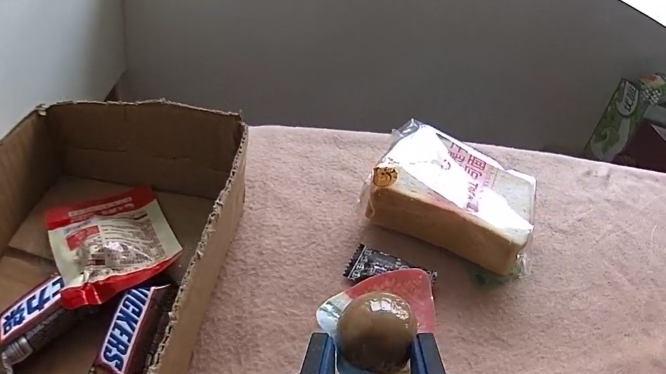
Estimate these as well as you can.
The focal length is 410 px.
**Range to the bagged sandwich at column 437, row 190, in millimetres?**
250 mm.

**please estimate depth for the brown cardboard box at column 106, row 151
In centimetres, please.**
23.1 cm.

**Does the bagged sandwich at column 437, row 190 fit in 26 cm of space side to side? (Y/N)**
Y.

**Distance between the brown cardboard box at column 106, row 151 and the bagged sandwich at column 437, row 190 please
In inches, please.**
8.9 in.

